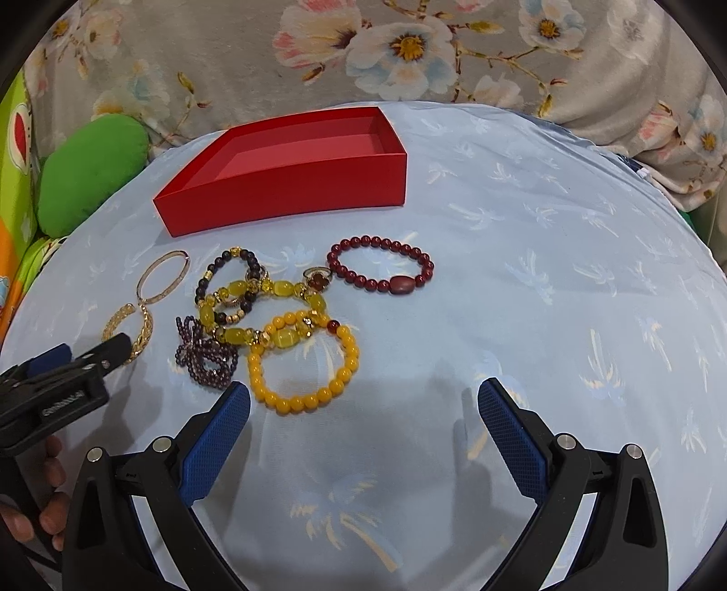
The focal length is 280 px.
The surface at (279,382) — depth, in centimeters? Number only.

14.1

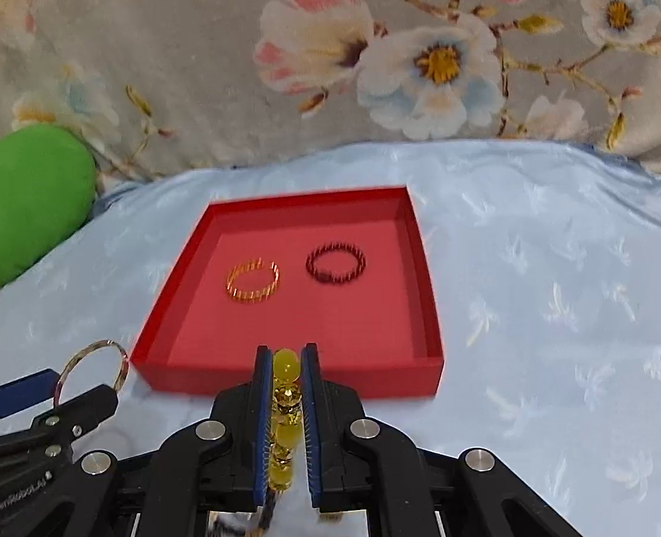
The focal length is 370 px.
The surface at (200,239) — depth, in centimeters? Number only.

40.3

